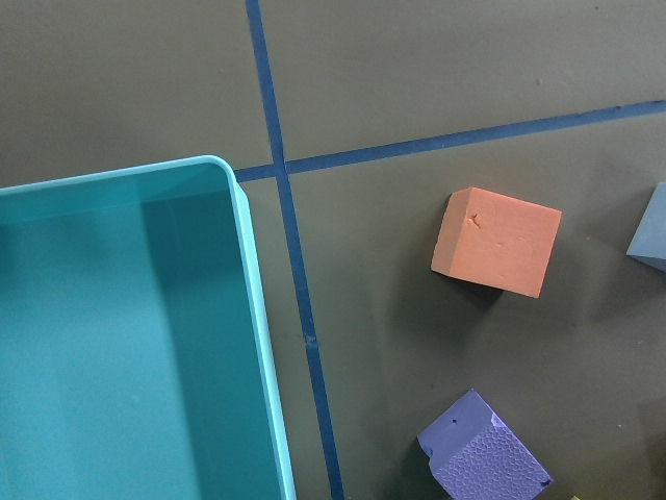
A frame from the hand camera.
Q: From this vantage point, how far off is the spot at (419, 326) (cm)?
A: 37.9 centimetres
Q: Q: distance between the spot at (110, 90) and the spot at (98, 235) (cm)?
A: 10.9 centimetres
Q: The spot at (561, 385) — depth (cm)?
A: 38.5 centimetres
